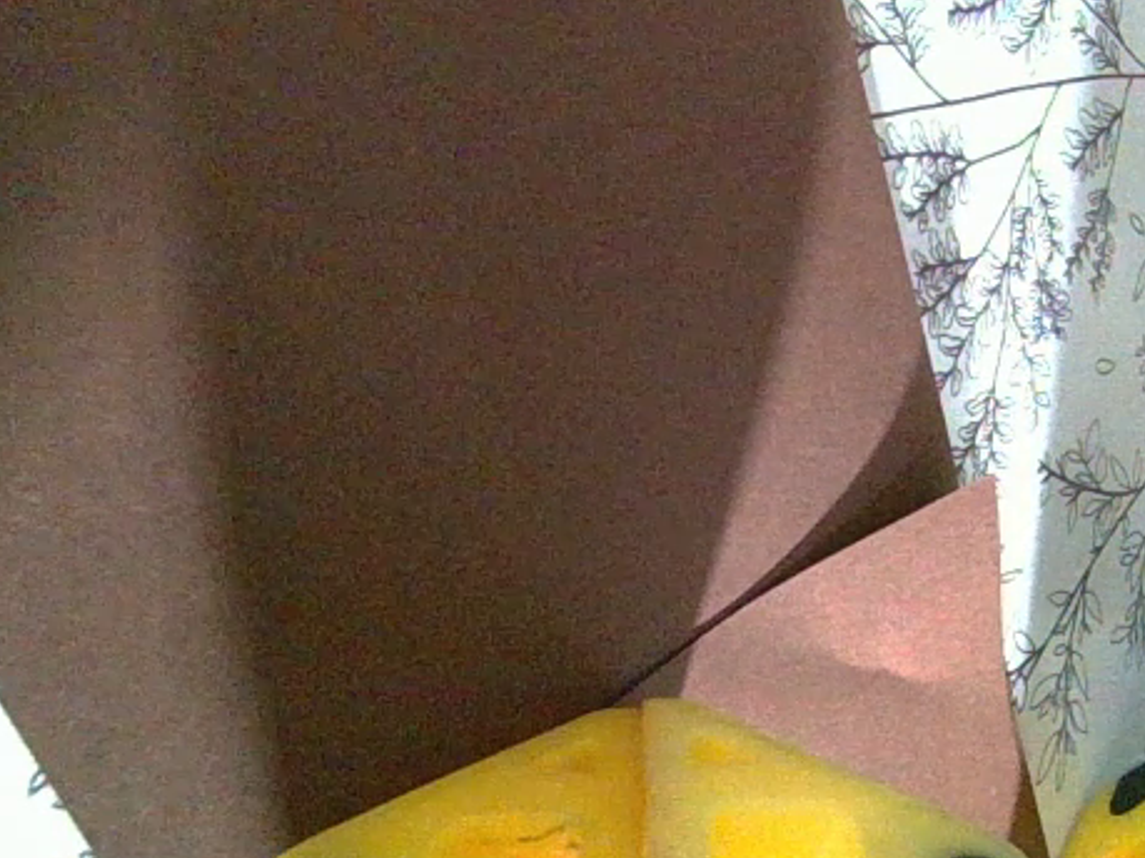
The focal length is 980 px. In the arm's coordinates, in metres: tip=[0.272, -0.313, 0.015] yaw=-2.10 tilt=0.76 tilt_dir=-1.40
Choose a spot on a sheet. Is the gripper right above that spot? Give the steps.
Sheet: at (392, 250)
Where the gripper would land: (628, 746)
Gap right in the picture ~ -0.024 m
Gap up in the picture ~ 0.046 m
Picture right, in the arm's axes = (cos(yaw), sin(yaw)) = (cos(-2.10), sin(-2.10)) = (-0.505, -0.863)
Picture up, in the arm's axes = (-sin(yaw), cos(yaw)) = (0.863, -0.505)
Move = gap right * picture right + gap up * picture up = -0.024 * (-0.505, -0.863) + 0.046 * (0.863, -0.505) = (0.052, -0.003) m
Goal = tip + move = (0.272, -0.313) + (0.052, -0.003) = (0.324, -0.316) m
Distance to move = sqrt(0.052**2 + (-0.003)**2) = 0.052 m
Lined up (within 0.02 m)? 0.052 >= 0.02, so no
